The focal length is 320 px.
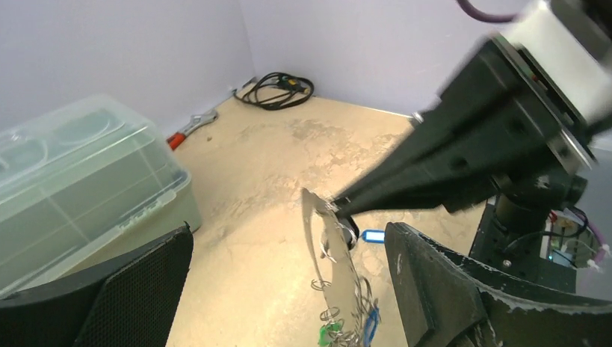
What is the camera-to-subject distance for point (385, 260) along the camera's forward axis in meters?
0.467

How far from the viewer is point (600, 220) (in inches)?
18.25

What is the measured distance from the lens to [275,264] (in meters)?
0.484

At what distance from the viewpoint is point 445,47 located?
25.93 inches

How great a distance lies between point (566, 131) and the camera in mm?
141

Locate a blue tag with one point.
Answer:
(371, 321)

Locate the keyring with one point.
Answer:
(335, 270)

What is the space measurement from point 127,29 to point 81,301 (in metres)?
0.771

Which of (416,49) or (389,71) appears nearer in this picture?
(416,49)

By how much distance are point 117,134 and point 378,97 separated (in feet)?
2.011

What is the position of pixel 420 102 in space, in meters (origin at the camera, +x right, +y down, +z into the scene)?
(0.275, -0.171, 0.766)

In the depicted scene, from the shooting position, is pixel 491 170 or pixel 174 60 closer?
pixel 491 170

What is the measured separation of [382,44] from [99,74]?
614 millimetres

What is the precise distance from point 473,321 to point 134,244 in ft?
1.574

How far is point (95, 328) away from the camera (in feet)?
0.255

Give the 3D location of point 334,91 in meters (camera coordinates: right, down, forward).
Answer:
(0.080, -0.228, 0.897)

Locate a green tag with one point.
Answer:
(322, 336)

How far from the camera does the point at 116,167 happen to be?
40.8 cm

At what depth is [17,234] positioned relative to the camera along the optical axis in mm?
354

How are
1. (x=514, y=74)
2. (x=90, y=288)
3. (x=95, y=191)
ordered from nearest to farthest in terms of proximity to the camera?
(x=90, y=288)
(x=514, y=74)
(x=95, y=191)
